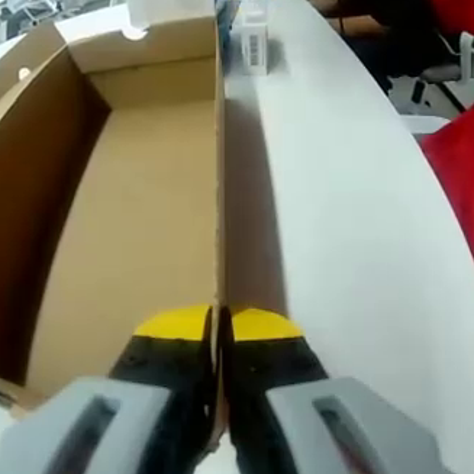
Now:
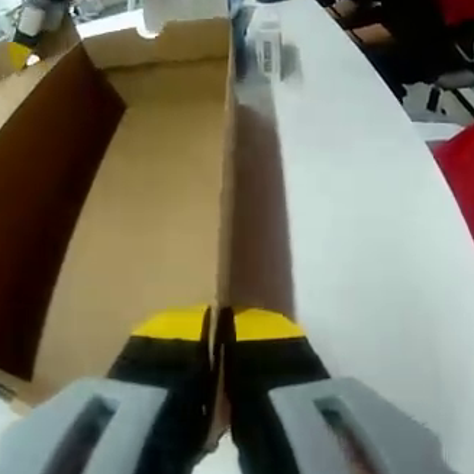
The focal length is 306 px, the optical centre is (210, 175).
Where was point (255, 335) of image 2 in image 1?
[254, 335]
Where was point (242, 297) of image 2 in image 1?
[237, 297]
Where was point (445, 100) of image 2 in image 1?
[430, 93]
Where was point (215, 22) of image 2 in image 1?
[201, 21]
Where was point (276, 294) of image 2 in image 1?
[268, 294]
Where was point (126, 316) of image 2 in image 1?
[120, 319]
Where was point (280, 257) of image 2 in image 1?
[271, 256]
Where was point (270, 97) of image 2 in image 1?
[256, 91]
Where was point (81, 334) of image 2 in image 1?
[74, 339]
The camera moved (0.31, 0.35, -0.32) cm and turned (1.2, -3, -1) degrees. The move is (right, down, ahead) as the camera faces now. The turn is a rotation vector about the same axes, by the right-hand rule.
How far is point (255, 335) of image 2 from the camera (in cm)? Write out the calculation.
Same point in image 1: (254, 335)
Lens distortion: too large to triangulate
Depth ~ 8.4 cm
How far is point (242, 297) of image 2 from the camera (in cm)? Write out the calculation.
Same point in image 1: (237, 297)
Lens distortion: too large to triangulate
Depth ~ 17.3 cm
